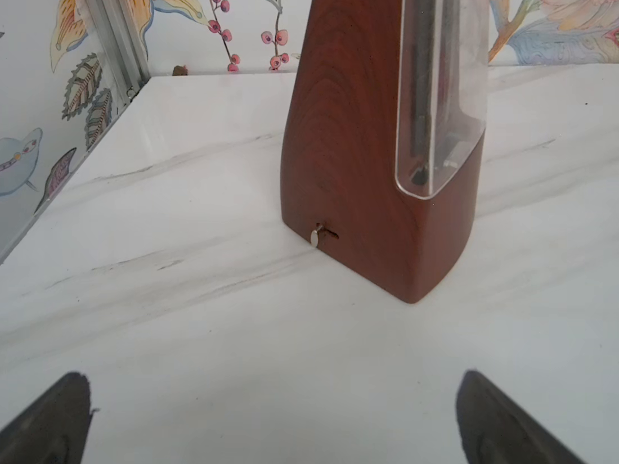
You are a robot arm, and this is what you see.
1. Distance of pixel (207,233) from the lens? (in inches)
10.3 in
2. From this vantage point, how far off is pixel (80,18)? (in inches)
15.1 in
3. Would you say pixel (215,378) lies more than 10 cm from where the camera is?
yes
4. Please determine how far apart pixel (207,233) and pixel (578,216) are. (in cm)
24.2 cm
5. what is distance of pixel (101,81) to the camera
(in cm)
42.8 cm
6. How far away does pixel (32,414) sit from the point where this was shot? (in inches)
3.0 in
